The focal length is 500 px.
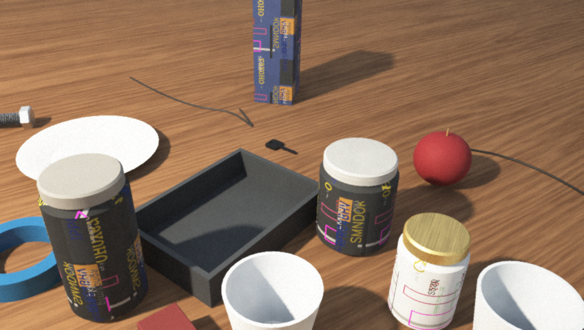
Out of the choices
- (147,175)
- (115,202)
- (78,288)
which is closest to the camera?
(115,202)

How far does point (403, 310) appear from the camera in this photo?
1.567 feet

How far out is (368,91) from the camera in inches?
37.75

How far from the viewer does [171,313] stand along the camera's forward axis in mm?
455

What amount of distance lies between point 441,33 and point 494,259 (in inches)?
33.00

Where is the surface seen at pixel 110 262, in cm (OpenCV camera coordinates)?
(-16.2, 8.7, 44.7)

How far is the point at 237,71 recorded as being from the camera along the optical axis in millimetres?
1024

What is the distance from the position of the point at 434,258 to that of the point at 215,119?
509mm

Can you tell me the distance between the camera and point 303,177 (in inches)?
24.97

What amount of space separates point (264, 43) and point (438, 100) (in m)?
0.339

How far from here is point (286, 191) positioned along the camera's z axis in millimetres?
661

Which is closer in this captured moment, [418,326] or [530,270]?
[530,270]

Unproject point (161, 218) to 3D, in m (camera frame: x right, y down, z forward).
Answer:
(-0.157, 0.064, 0.603)

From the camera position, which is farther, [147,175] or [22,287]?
[147,175]

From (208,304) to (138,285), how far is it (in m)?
0.071

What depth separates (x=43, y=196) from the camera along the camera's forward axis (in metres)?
0.413

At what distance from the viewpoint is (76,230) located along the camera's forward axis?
0.418m
